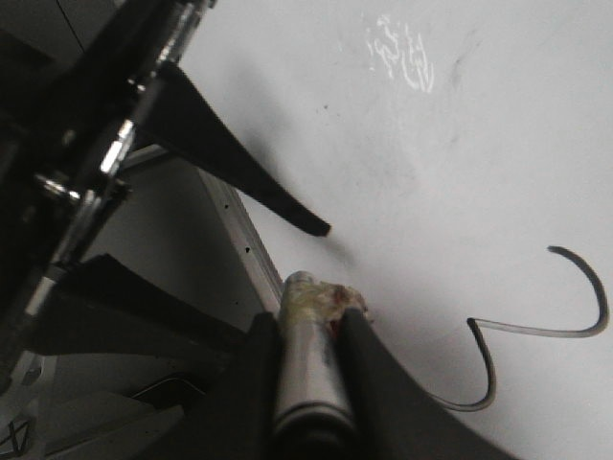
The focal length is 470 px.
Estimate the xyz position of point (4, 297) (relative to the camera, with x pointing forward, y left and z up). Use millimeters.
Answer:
(139, 90, -23)

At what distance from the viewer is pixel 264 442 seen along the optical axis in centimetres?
6.7

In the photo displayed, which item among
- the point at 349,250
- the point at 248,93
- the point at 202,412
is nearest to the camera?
the point at 202,412

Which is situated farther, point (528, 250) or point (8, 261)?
point (528, 250)

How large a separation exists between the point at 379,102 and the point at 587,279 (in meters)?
0.121

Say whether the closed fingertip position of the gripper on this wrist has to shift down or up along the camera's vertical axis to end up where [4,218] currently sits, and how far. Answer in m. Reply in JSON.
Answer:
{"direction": "up", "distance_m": 0.032}

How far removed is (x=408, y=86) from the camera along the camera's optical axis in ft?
0.736

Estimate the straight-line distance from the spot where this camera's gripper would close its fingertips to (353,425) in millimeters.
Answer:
42

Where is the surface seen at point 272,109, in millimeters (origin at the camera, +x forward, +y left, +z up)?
(283, 23, 66)

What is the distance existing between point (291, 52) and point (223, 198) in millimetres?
101

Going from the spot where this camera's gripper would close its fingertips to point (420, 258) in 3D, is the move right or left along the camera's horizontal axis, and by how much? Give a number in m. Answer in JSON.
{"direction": "right", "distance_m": 0.052}

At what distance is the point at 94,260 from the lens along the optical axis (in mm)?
148

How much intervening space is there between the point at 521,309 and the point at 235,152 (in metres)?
0.132

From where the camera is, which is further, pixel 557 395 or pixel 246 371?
pixel 557 395

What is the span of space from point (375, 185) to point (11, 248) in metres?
0.158

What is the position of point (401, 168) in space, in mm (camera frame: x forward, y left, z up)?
(227, -44, 25)

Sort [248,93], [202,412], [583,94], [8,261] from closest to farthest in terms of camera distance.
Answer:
1. [202,412]
2. [8,261]
3. [583,94]
4. [248,93]

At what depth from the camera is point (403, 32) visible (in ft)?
0.744

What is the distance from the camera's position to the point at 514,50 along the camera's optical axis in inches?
7.73

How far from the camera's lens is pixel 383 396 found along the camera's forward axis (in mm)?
76

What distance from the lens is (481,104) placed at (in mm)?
204

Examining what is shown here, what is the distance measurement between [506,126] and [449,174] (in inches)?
1.21

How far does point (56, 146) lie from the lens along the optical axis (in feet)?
0.442

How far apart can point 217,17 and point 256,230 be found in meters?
0.146

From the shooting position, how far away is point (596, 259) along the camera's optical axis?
0.178m

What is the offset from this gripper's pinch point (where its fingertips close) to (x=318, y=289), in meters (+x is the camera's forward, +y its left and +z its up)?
(0.012, -0.002, 0.013)
